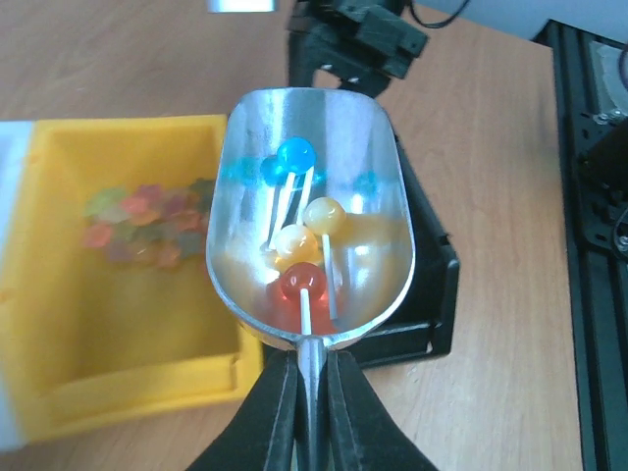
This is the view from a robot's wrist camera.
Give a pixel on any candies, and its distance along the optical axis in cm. (304, 284), 12 centimetres
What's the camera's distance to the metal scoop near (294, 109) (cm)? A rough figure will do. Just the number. 14
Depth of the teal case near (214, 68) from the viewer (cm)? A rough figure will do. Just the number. No teal case in view
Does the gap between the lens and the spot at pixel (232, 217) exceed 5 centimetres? Yep
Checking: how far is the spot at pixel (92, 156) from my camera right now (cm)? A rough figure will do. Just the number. 26
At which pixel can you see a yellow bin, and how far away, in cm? (58, 334), 22 centimetres
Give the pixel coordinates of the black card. Not in frame
